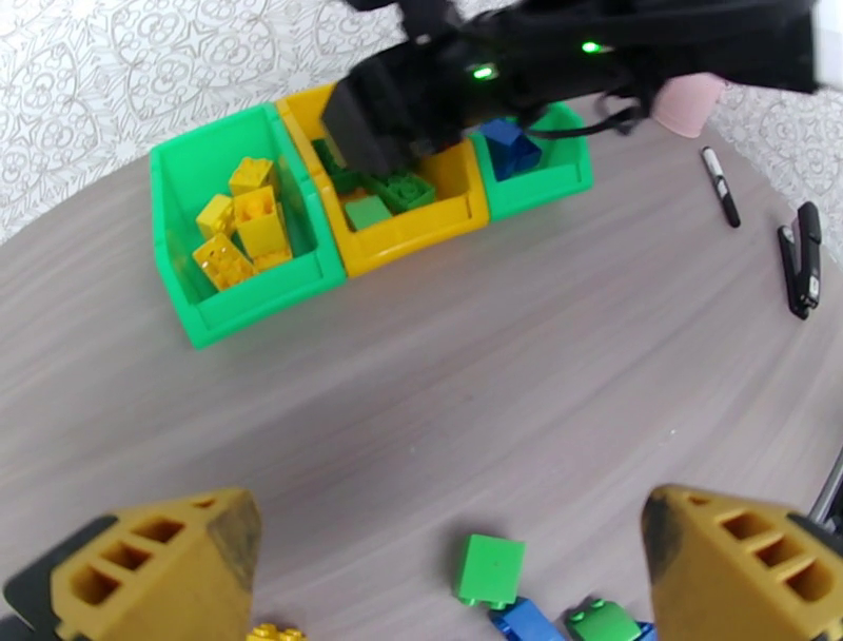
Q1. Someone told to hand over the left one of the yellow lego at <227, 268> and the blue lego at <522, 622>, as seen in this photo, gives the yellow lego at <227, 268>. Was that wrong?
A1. no

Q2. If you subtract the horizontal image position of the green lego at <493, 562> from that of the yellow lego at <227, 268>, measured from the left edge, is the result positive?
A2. no

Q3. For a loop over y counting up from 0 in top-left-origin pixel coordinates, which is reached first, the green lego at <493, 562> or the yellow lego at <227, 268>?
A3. the yellow lego

